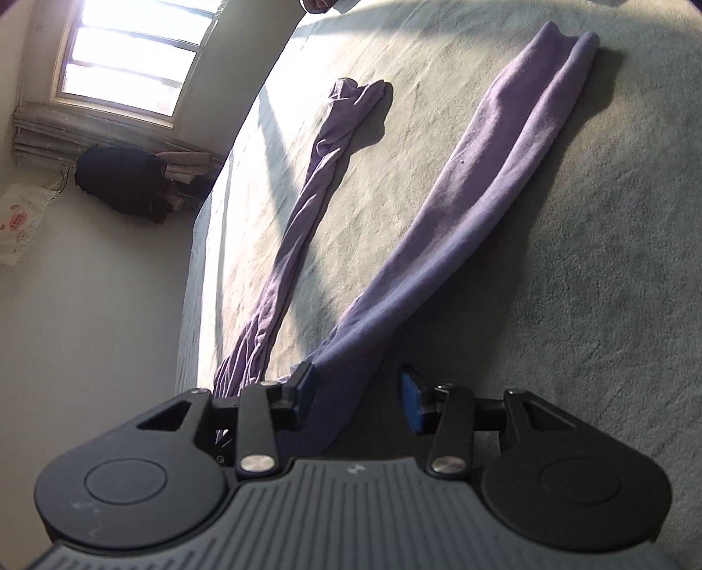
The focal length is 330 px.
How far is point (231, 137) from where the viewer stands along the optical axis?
7.723 feet

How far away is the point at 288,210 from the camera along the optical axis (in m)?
0.428

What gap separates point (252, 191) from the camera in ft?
2.171

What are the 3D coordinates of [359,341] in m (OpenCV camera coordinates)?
(0.003, 0.023, 0.148)

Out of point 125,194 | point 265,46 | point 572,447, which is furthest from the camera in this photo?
point 125,194

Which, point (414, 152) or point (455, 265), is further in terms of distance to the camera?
point (414, 152)

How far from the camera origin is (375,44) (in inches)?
12.41

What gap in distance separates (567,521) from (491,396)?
3.95 inches

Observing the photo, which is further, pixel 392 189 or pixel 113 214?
pixel 113 214

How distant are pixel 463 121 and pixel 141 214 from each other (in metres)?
2.801

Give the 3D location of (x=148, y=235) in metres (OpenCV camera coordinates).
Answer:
(-1.670, -0.453, 2.257)

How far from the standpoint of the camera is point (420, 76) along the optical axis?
229 mm

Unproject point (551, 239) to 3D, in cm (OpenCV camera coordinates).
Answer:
(8.5, -2.2, 12.1)

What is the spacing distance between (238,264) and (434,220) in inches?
21.24

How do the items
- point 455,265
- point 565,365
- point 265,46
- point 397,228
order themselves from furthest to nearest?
point 265,46, point 397,228, point 455,265, point 565,365

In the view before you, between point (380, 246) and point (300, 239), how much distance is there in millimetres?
140

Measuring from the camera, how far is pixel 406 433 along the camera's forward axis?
16.0 centimetres

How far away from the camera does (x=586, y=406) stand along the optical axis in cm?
9.4

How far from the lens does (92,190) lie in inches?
78.77

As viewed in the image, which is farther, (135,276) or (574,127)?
(135,276)

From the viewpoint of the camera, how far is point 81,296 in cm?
166.0

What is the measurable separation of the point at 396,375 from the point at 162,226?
2.805m

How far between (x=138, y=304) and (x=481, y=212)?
238.0cm
